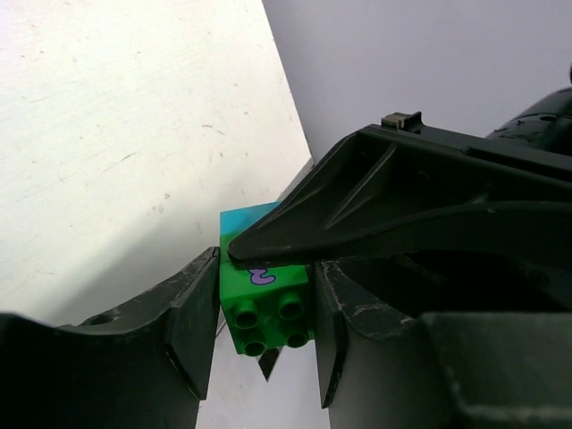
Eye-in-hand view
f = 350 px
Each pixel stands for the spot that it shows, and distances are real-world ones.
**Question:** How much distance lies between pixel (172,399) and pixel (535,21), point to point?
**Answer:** 60.3 centimetres

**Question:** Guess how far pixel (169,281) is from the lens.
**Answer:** 10.4 centimetres

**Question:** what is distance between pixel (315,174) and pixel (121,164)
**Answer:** 21.1 centimetres

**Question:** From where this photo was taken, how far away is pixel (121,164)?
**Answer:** 29.7 centimetres

